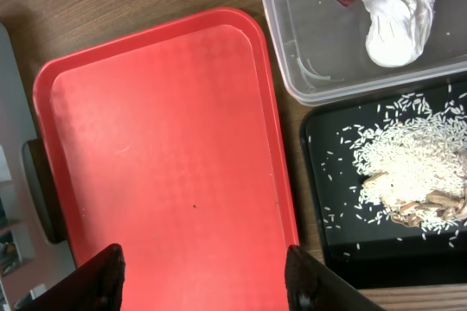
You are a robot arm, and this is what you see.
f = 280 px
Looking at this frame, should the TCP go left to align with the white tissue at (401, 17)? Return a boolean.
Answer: false
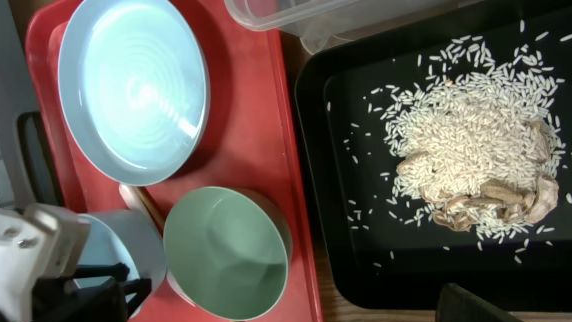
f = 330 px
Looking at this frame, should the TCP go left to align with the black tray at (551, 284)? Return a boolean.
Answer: false
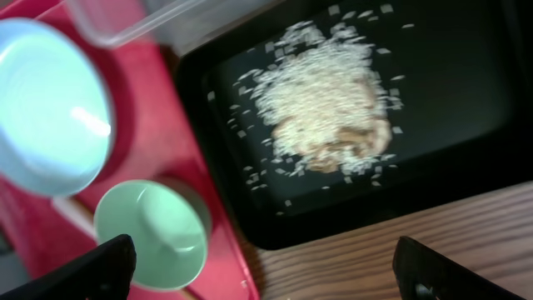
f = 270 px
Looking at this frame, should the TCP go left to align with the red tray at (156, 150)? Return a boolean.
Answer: true
